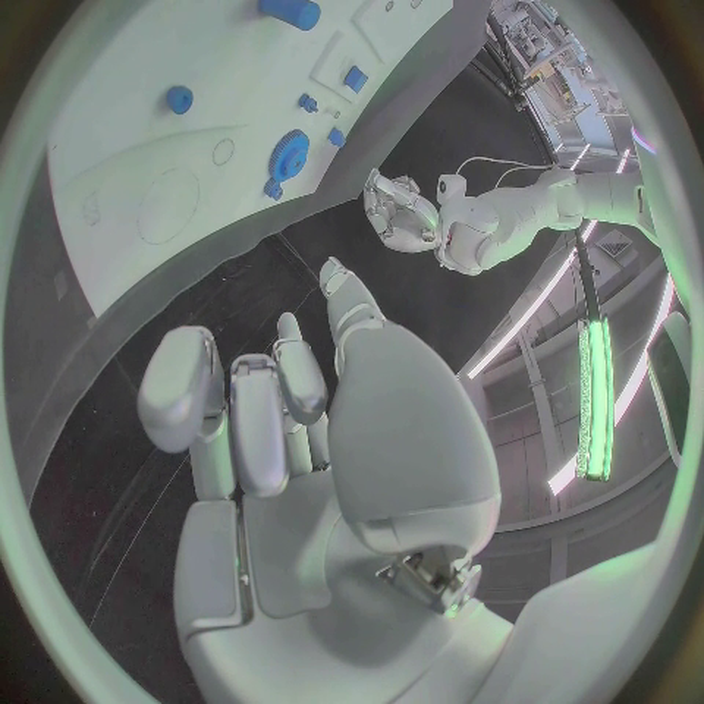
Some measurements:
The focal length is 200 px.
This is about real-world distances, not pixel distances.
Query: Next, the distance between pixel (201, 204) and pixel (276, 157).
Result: 9.7 cm.
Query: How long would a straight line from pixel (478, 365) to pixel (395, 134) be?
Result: 209.6 cm.
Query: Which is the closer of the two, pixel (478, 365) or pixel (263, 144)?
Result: Pixel (263, 144).
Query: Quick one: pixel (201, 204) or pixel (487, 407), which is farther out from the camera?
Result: Pixel (487, 407).
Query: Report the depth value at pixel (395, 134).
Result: 44.0 cm.
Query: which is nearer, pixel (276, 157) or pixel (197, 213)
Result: Pixel (197, 213).
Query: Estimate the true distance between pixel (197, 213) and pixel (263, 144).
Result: 9.1 cm.
